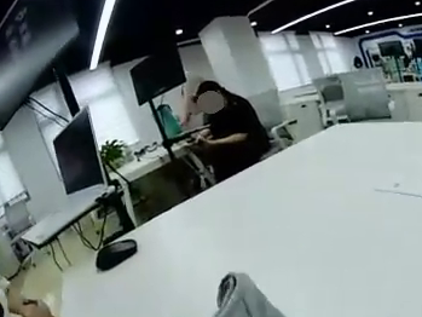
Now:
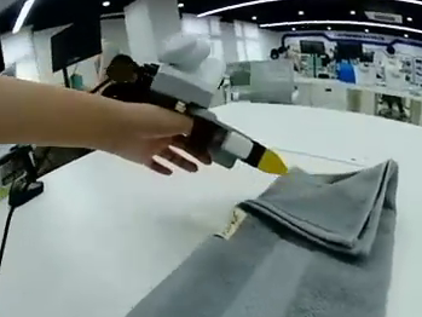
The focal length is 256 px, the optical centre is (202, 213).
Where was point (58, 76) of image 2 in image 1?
[145, 109]
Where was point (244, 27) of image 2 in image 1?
[321, 37]
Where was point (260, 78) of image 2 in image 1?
[351, 90]
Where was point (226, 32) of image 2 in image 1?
[305, 45]
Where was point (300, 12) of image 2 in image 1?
[369, 13]
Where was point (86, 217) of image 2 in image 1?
[190, 304]
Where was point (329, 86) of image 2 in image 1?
[421, 91]
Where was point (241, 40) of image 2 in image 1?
[321, 52]
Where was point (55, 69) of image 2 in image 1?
[140, 102]
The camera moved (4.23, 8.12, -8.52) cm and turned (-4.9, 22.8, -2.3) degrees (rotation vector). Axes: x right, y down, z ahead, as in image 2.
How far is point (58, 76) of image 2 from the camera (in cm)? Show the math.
Match in image 1: (145, 109)
Lens distortion: too large to triangulate
Depth: about 318.8 cm
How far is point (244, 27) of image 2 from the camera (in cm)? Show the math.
Match in image 1: (321, 37)
Lens distortion: too large to triangulate
Depth: about 496.1 cm
